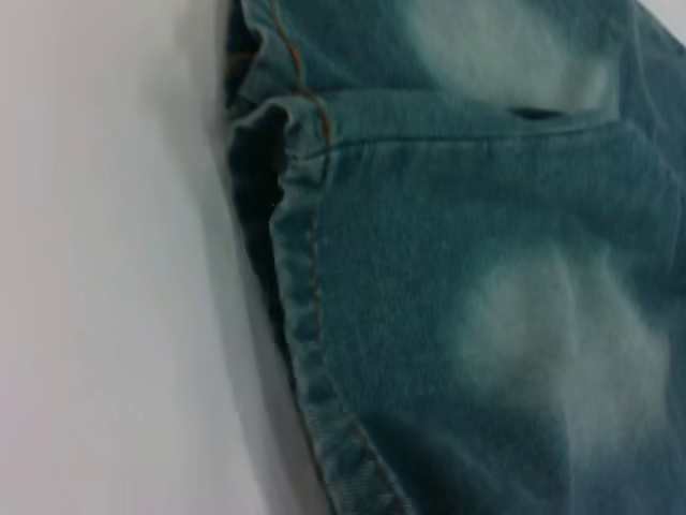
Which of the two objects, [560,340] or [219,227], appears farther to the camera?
[560,340]

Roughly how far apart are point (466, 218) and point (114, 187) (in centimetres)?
14.2

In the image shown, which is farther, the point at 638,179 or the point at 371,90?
the point at 638,179

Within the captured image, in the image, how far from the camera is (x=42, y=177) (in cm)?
15.8

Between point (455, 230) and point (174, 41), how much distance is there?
0.406ft

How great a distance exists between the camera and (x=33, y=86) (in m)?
0.162

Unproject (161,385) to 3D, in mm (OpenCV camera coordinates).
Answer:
(-44, 31, 165)

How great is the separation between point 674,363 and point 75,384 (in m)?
0.312

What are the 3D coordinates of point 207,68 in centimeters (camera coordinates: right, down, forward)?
(-3.9, -5.8, 19.8)

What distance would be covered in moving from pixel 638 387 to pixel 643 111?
0.572 ft

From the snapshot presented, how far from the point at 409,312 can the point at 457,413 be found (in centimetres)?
3.9

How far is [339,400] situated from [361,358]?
0.019 metres

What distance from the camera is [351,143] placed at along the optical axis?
196 mm

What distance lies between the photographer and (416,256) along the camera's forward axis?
0.773ft

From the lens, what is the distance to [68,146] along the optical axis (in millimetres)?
164

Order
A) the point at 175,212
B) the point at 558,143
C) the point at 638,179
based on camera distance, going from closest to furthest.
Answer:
the point at 175,212
the point at 558,143
the point at 638,179

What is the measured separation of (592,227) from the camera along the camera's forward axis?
1.031 ft

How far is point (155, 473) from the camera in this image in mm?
159

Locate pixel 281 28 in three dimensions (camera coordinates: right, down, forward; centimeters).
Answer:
(-1.7, -7.3, 20.7)

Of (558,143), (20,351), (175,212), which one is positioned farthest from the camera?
(558,143)

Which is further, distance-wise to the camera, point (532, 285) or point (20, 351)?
point (532, 285)

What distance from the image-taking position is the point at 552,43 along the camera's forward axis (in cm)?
35.0

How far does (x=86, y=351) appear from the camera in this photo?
0.155 meters
